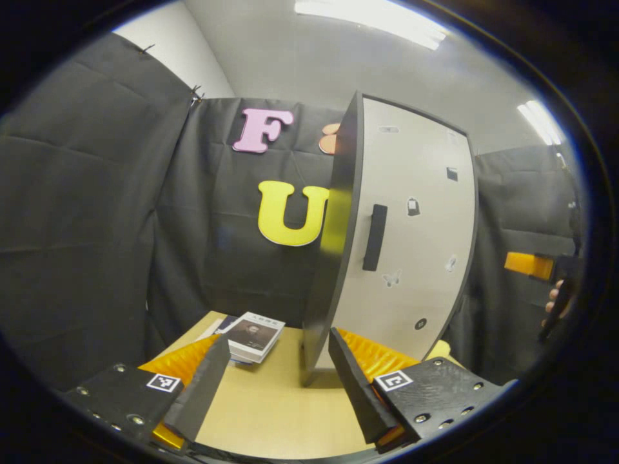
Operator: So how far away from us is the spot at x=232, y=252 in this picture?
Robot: Around 36.9 in.
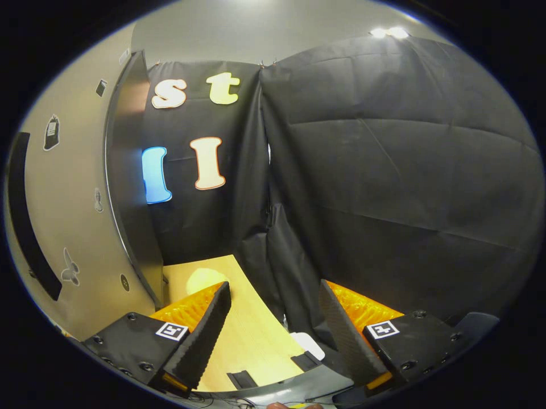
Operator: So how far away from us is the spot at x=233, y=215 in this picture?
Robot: Around 41.4 in.
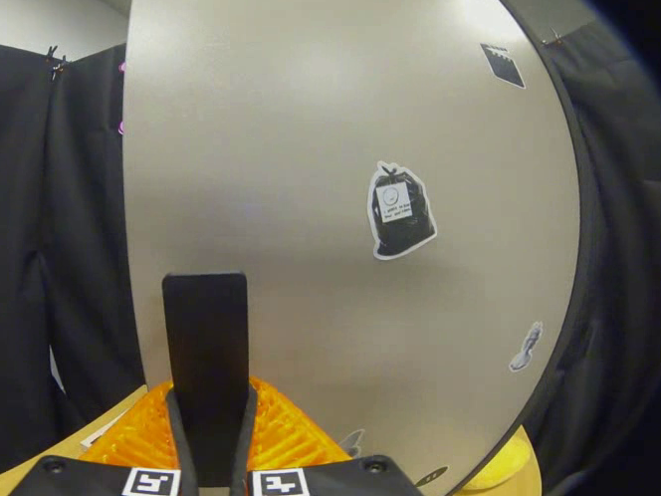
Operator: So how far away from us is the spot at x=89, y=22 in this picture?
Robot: Around 31.8 in.
